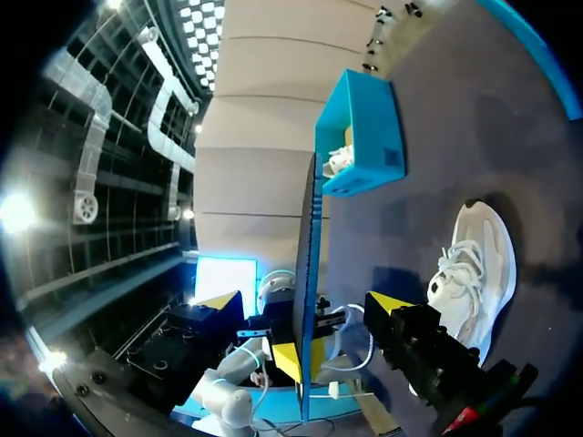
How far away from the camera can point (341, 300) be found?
76.4 cm

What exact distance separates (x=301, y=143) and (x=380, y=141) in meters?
1.549

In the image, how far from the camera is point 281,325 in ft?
0.635

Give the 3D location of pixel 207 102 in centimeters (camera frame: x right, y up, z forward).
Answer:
(-345.2, 433.6, 517.8)

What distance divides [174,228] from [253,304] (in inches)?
240.29

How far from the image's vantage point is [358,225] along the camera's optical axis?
0.648m

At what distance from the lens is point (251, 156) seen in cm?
173.5

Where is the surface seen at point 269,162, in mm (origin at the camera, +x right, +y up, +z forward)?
(-341, 601, 1783)

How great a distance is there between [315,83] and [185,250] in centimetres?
679.3

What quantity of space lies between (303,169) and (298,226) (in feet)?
1.928

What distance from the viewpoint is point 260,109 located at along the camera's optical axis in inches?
70.86

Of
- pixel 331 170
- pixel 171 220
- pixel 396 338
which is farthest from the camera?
pixel 171 220

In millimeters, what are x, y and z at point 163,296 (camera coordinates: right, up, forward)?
(-5027, -2582, 5141)

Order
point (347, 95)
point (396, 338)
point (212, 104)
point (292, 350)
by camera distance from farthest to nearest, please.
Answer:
point (212, 104)
point (347, 95)
point (292, 350)
point (396, 338)

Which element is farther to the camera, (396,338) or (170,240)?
(170,240)

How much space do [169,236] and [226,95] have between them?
6.220m

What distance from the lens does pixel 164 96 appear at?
12.245ft

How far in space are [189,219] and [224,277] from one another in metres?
5.624

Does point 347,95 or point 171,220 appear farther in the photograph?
point 171,220

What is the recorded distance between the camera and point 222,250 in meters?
1.952

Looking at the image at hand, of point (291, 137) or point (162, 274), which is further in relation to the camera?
point (162, 274)

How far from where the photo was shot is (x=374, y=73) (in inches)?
65.30

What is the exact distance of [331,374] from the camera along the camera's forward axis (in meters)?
0.882
